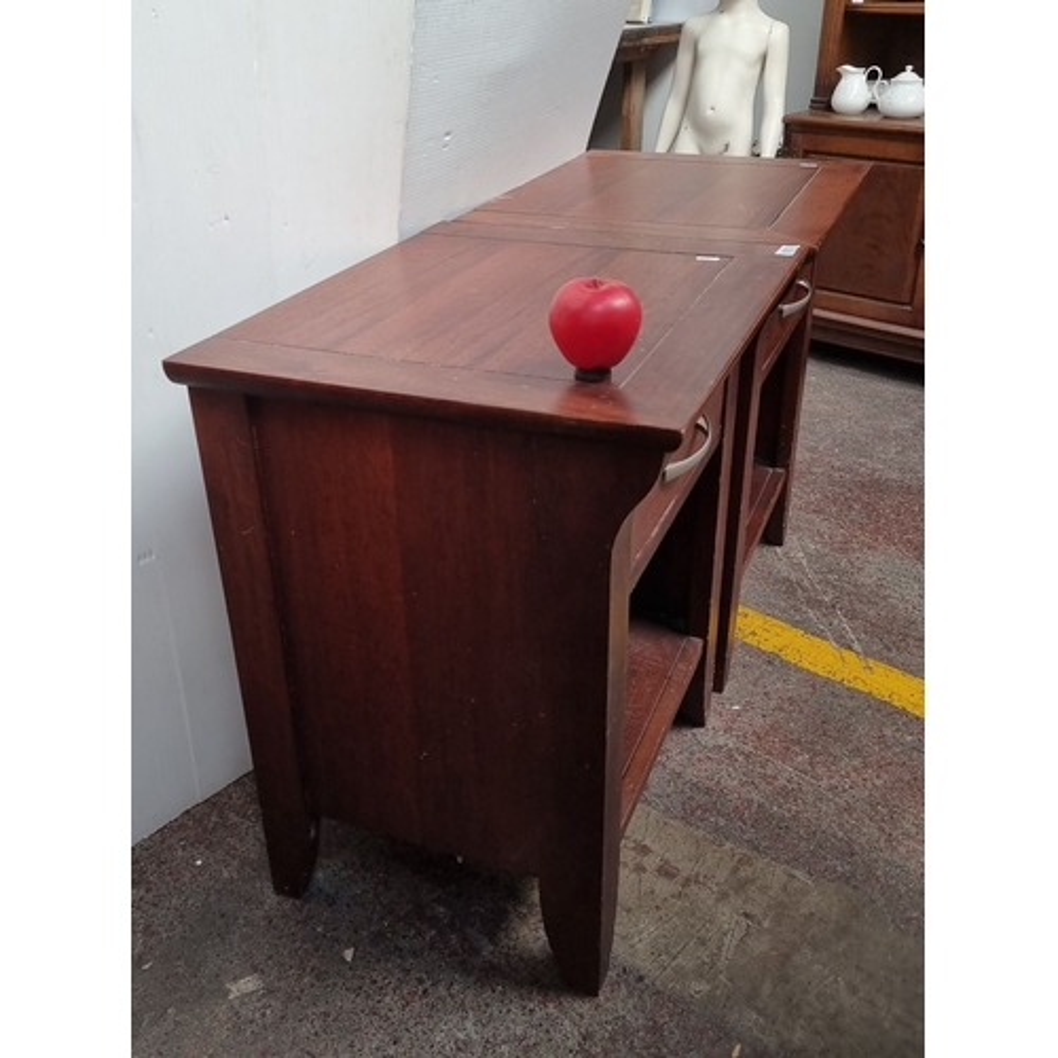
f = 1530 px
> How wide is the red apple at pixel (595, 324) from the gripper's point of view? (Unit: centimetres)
Approx. 8.4 cm
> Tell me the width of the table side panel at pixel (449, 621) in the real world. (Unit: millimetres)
Approx. 423 mm
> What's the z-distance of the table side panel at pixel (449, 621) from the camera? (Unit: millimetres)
Approx. 1399 mm
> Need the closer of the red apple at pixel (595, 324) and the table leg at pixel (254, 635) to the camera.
The red apple
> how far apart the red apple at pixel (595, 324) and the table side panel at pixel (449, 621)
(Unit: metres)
Approx. 0.317 m
